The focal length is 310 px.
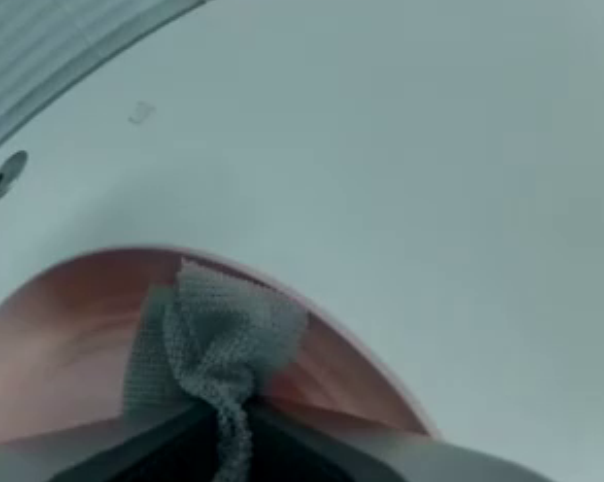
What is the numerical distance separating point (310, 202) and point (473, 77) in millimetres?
128

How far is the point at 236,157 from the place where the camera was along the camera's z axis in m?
0.171

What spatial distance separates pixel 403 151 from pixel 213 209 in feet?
0.332

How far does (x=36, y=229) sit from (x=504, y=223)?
11.47 inches

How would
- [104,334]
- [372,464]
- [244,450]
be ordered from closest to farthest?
[372,464] < [244,450] < [104,334]

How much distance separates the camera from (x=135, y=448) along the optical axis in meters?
0.062

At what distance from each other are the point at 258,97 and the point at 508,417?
209 mm

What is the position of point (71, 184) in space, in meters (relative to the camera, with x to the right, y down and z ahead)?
(-0.175, -0.044, 0.195)

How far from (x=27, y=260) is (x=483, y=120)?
0.990 feet

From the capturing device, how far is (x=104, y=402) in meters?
0.112

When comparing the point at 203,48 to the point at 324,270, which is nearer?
the point at 324,270

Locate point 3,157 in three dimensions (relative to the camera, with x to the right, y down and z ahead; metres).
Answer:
(-0.334, -0.098, 0.248)

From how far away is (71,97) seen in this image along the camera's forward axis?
26.5 centimetres

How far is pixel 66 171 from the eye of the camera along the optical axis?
204mm

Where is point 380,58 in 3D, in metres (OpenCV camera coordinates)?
(0.054, -0.117, 0.188)

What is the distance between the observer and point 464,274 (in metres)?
0.122

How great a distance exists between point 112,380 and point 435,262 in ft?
0.488

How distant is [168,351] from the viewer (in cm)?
10.2

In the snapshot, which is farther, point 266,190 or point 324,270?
point 266,190

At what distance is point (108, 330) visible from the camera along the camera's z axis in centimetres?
12.2

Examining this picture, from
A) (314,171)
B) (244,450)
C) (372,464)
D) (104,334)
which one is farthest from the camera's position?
(314,171)

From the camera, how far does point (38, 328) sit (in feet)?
0.381

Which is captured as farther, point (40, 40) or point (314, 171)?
point (40, 40)
